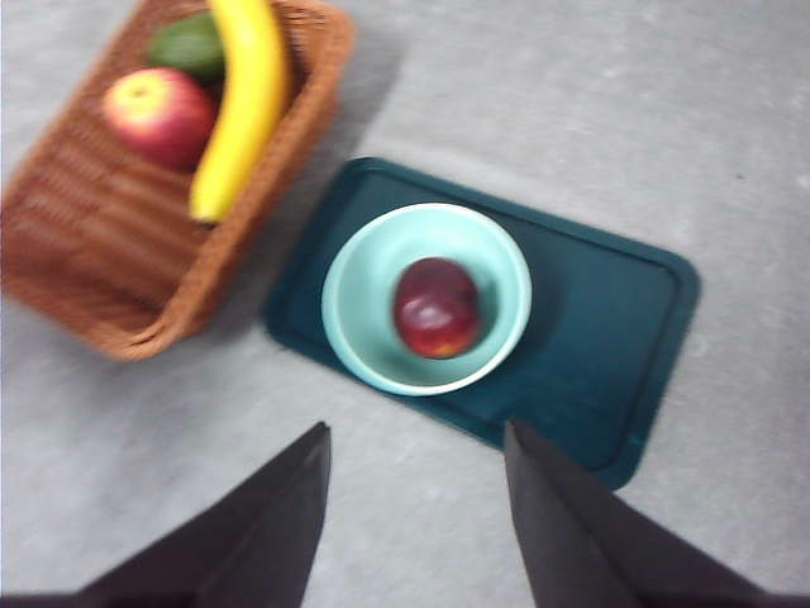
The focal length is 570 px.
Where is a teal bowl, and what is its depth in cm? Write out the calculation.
Pixel: (367, 269)
Edges: (322, 298), (530, 298)
Apparent size = 530 - 322 = 208 px
Actual size: about 12.5 cm
Depth = focal length * actual size / apparent size = 570 * 12.5 / 208 = 34.3 cm
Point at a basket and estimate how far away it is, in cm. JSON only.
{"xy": [105, 252], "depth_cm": 44.7}
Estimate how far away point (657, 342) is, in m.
0.357
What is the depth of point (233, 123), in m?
0.411
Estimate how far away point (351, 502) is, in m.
0.359
